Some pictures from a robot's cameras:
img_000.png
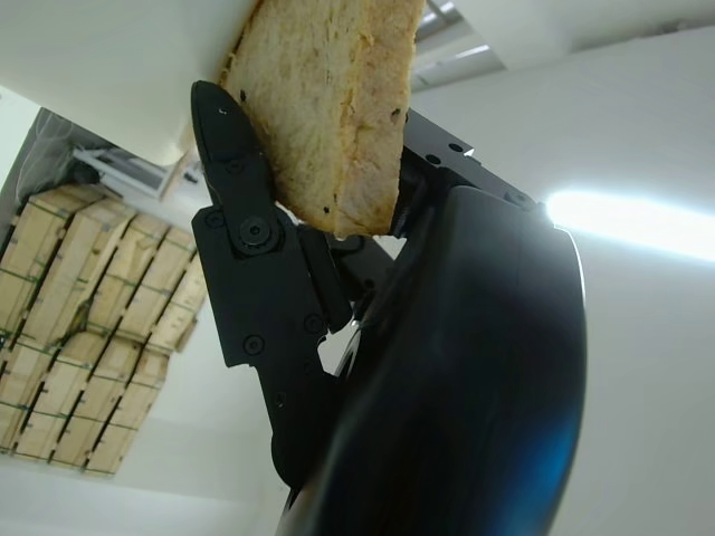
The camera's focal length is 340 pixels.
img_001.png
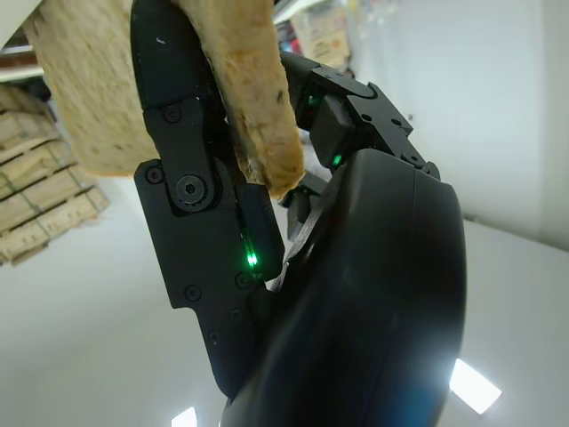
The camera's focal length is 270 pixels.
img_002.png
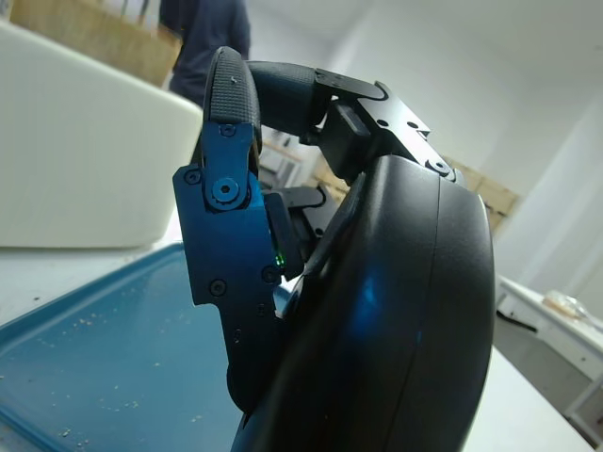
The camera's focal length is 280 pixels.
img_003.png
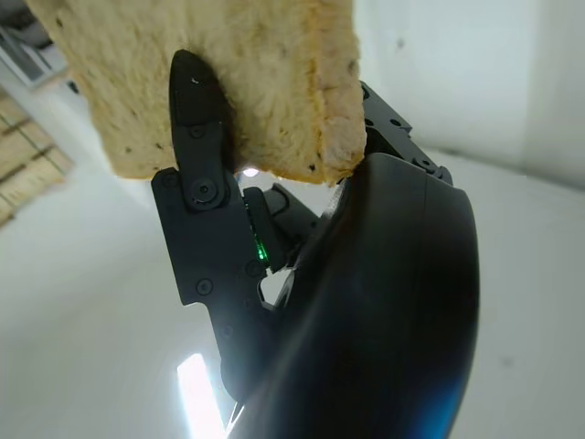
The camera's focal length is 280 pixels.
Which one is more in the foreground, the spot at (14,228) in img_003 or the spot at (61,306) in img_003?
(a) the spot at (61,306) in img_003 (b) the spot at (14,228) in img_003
b
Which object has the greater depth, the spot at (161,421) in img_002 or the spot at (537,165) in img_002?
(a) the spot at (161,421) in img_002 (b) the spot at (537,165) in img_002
b
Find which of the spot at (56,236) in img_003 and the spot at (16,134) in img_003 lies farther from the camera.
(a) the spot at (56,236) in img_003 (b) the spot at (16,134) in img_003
a
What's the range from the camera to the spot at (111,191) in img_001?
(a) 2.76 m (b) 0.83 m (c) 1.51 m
a
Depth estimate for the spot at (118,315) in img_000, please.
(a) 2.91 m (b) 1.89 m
a
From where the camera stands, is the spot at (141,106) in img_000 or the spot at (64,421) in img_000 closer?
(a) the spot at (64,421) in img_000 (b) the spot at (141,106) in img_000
b
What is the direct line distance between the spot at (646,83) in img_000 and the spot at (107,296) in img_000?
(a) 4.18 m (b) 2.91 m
a
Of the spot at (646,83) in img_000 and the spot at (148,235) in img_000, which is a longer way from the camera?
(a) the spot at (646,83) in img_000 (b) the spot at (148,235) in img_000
b
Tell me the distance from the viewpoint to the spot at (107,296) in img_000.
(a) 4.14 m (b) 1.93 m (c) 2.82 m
c
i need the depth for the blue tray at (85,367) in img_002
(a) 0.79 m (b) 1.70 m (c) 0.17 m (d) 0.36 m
c
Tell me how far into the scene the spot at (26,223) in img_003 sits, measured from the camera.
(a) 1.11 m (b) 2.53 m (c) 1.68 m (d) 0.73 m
b
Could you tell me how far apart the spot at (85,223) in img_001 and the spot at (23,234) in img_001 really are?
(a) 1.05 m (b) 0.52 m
b
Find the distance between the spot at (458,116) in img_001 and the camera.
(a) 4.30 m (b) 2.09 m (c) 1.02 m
b
